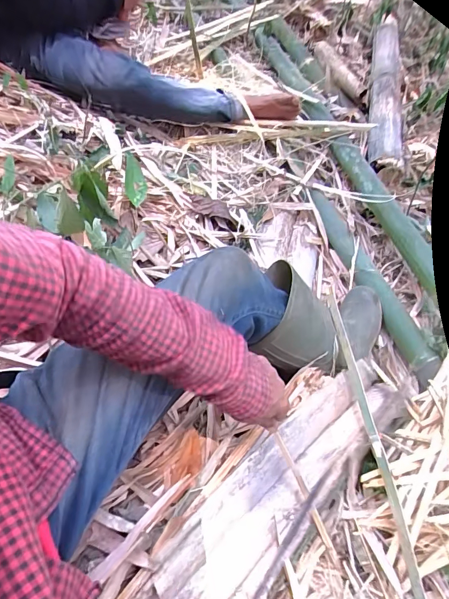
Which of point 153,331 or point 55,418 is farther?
point 55,418

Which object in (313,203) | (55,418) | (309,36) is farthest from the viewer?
(309,36)

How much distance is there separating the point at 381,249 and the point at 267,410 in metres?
0.724

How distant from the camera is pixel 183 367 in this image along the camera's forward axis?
35.9cm

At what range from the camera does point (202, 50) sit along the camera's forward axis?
141.6 centimetres

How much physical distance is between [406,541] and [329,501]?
112mm

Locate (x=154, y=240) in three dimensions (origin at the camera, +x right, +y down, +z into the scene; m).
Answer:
(-0.155, -0.132, 0.862)

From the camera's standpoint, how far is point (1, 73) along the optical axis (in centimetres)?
99.4

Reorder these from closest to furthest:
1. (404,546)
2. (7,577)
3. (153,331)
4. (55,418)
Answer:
(7,577) → (153,331) → (55,418) → (404,546)

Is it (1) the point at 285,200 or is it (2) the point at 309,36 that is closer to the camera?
(1) the point at 285,200

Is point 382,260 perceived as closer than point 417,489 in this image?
No

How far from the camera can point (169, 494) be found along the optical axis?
0.442 meters

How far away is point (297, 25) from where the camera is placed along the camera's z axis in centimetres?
161.0

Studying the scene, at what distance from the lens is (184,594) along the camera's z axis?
0.455 metres

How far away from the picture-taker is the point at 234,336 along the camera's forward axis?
1.338 ft

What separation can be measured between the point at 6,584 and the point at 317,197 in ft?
3.143

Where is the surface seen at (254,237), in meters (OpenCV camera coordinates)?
(0.069, -0.146, 0.905)

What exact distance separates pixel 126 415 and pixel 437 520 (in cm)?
47.7

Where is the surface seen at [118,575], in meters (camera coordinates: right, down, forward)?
(-0.119, 0.310, 0.435)

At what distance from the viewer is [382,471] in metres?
0.575

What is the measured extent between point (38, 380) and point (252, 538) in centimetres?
34.4

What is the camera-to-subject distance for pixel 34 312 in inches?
10.11

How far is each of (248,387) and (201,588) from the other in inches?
10.54
